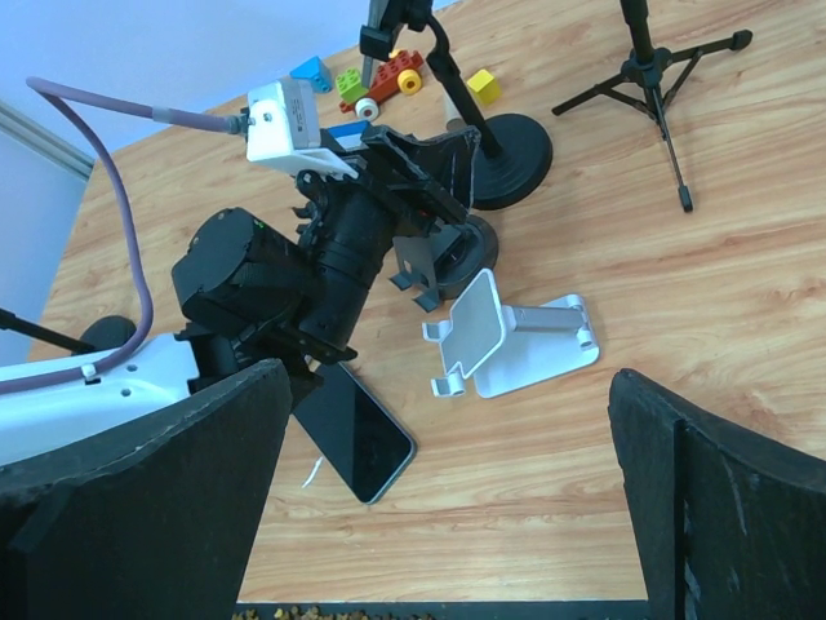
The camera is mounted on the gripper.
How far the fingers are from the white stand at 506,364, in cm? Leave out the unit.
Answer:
33.2
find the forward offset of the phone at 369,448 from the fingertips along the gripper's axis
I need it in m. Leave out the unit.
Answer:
0.140
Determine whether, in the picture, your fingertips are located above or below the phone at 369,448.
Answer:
above
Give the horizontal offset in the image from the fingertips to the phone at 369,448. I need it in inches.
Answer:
left by 3.3
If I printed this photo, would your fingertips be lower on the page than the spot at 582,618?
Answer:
no
